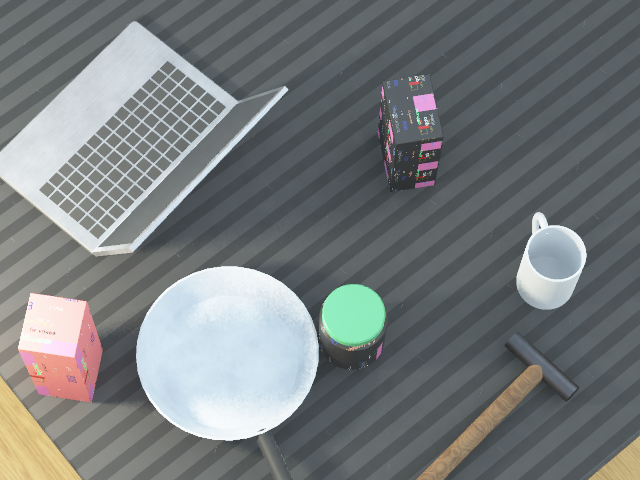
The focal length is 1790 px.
Relative to the camera, point (351, 4) sits at a depth of 259 centimeters.
The depth of the laptop at (127, 142) is 249 centimeters.
Between point (192, 63) and the box at (61, 347), the object deeper in the scene is point (192, 63).
Relative to the camera, the jar at (352, 326) sits at a depth of 230 centimeters.
Relative to the camera, point (266, 415) sits at a depth of 236 centimeters.
